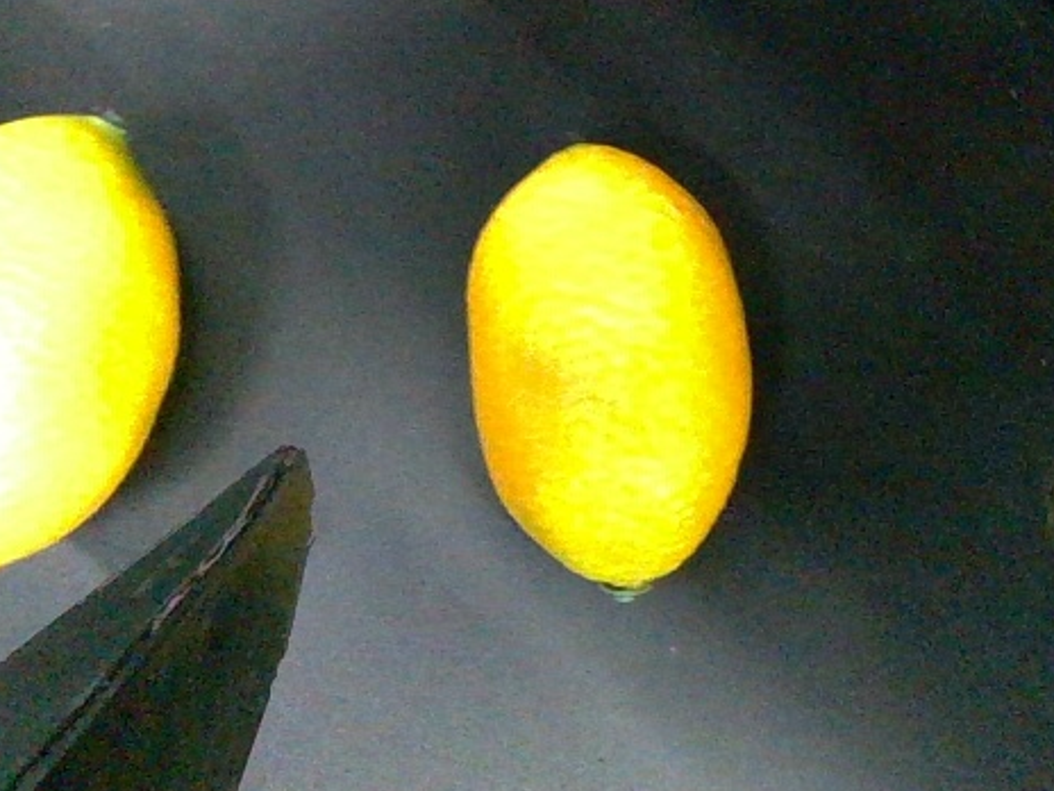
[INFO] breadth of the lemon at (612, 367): 0.05 metres
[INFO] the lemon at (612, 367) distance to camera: 0.15 metres
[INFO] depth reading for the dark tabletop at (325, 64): 0.22 metres
